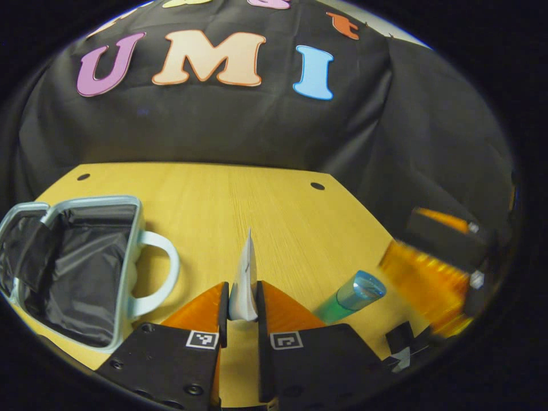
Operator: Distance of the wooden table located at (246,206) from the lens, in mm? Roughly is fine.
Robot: 435 millimeters
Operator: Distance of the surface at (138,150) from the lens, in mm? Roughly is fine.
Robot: 493 millimeters
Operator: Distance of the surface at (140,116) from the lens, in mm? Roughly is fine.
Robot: 413 millimeters
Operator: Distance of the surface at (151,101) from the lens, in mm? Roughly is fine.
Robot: 394 millimeters
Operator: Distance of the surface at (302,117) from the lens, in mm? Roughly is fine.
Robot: 587 millimeters
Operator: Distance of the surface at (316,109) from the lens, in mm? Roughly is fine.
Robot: 575 millimeters
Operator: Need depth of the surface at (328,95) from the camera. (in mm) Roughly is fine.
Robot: 543 millimeters
